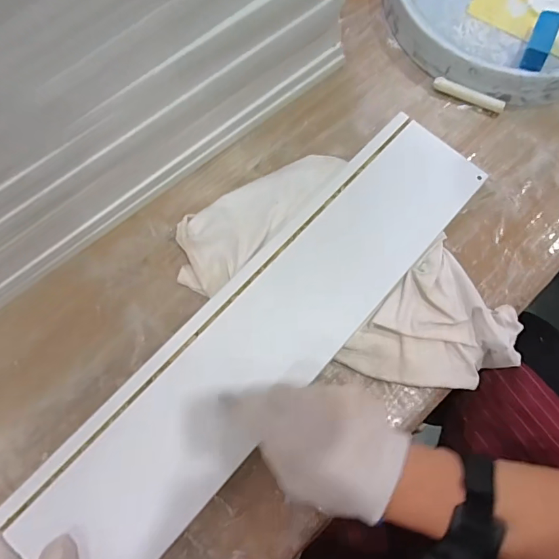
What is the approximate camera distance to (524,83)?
456mm

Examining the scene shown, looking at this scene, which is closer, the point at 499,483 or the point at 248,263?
the point at 499,483

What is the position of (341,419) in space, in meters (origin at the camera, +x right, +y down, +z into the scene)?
(0.046, 0.103, 0.307)

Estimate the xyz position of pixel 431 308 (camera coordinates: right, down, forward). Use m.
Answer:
(0.143, 0.028, 0.390)

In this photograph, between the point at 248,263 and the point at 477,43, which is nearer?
the point at 248,263

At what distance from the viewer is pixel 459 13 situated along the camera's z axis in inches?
19.78

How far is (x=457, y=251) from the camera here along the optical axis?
42.4 cm

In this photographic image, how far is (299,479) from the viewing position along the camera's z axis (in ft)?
1.013

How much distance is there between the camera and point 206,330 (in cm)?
39.7

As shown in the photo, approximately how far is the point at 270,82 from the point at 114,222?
8.44 inches

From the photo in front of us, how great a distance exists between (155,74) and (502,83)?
0.354m

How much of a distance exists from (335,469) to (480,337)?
188 mm

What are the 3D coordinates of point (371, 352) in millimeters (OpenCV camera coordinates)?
(86, 68, 390)

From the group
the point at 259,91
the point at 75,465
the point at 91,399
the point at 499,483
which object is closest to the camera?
the point at 499,483

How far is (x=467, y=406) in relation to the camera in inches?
17.33

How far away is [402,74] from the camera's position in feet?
1.660

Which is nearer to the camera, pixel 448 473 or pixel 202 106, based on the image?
pixel 448 473

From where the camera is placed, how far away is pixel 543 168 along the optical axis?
44.7 cm

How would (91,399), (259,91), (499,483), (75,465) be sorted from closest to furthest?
1. (499,483)
2. (75,465)
3. (91,399)
4. (259,91)

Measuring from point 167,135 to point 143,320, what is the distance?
0.177m

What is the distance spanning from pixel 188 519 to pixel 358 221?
300 millimetres

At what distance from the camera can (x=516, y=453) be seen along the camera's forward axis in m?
0.399

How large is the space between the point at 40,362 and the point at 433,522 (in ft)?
1.226
